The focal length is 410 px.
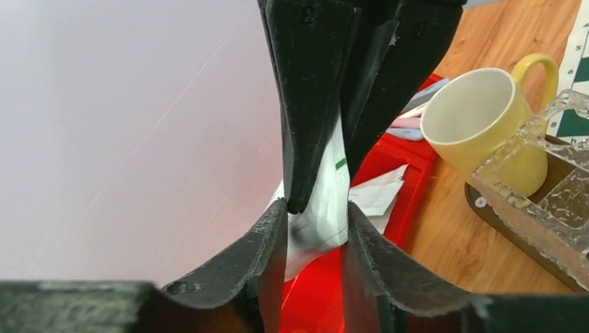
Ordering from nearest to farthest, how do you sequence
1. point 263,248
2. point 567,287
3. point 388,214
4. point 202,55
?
point 263,248, point 567,287, point 388,214, point 202,55

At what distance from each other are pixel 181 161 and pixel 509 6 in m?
0.54

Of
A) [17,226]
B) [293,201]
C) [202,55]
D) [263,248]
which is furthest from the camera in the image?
[202,55]

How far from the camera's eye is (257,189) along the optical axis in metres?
0.67

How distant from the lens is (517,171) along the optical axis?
12.14 inches

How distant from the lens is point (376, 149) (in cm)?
47.3

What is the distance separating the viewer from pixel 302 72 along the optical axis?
0.380ft

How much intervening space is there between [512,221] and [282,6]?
10.53 inches

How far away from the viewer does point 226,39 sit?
617 millimetres

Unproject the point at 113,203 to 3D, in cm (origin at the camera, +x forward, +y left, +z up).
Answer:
(56.7, 24.5, -5.0)

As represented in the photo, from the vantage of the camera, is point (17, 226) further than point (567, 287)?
Yes

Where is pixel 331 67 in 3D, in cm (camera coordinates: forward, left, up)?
(11.6, -1.1, 2.9)

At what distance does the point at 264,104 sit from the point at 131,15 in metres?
0.23

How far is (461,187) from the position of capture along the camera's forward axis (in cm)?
43.7

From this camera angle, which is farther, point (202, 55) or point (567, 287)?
point (202, 55)

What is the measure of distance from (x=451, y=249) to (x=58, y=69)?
1.680 ft

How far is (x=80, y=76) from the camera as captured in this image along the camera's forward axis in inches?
20.97

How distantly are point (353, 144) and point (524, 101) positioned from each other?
230mm

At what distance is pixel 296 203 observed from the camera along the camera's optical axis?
145 mm

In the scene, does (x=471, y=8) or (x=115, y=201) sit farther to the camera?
(x=471, y=8)

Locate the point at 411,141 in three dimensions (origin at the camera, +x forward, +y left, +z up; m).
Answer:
(0.463, -0.135, 0.029)

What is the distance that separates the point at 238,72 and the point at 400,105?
534 millimetres

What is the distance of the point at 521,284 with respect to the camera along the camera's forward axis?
1.082ft
